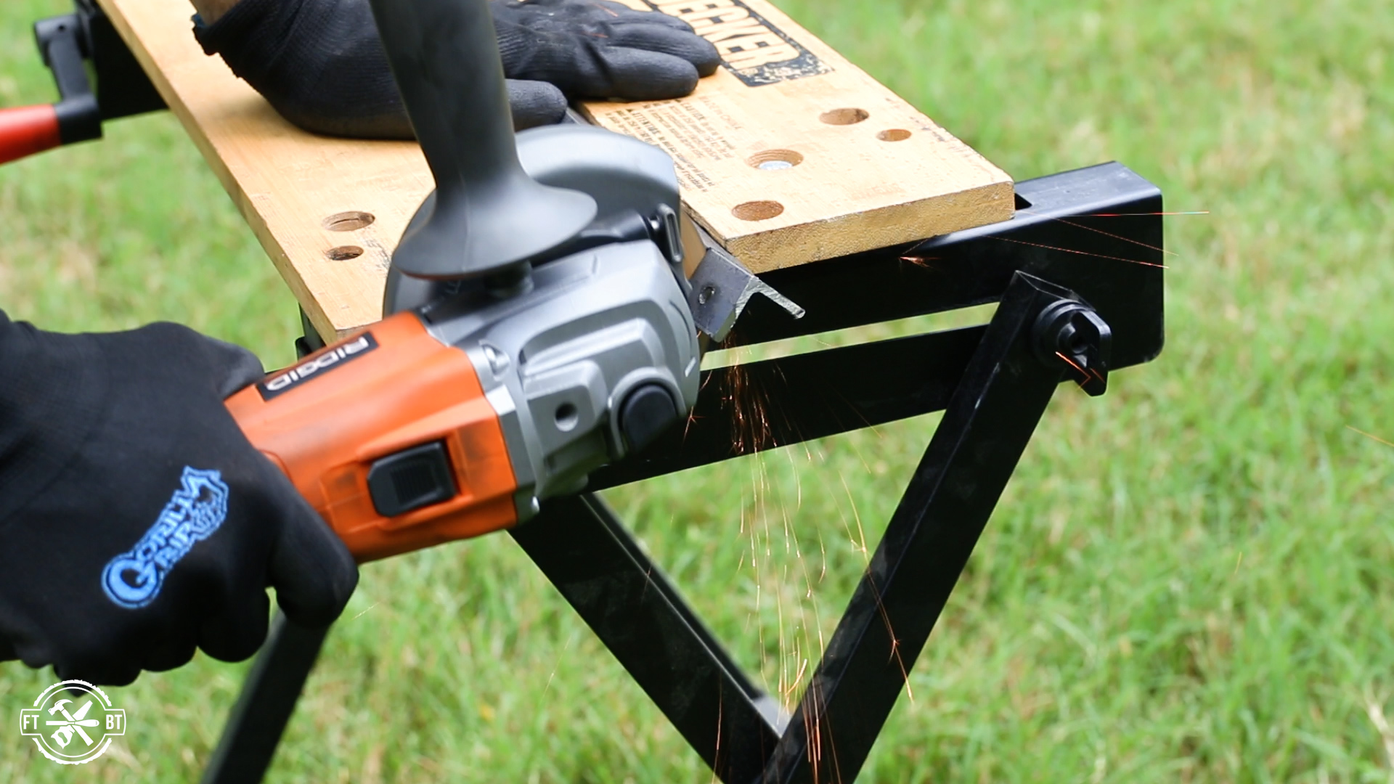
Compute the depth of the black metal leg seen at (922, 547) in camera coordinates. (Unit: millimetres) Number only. 1084
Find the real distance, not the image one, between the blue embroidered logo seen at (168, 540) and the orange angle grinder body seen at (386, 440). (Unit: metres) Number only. 0.09
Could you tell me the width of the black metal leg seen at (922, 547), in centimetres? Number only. 4
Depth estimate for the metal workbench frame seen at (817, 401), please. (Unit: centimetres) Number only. 108
